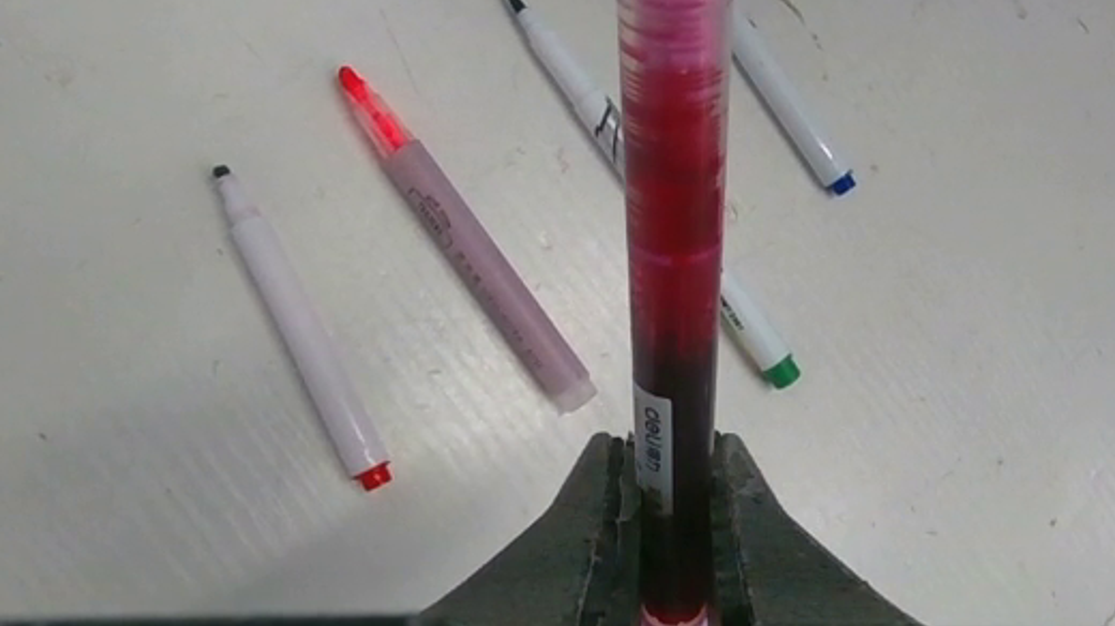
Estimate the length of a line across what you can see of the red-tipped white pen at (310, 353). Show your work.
Physical size ≈ 8.7 cm
Opposite edges: (217, 166), (378, 488)
Apparent size = √((378 − 217)² + (488 − 166)²) = 360 px
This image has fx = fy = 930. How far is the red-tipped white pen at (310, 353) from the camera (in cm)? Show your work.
Distance from the camera = focal length × physical size ÷ apparent size = 930 × 8.7 ÷ 360 = 22.5 cm
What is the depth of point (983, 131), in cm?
32.1
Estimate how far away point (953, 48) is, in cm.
32.1
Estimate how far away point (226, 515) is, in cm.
21.8
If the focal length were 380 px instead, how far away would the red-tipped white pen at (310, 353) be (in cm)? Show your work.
Distance from the camera = focal length × physical size ÷ apparent size = 380 × 8.7 ÷ 360 = 9.2 cm
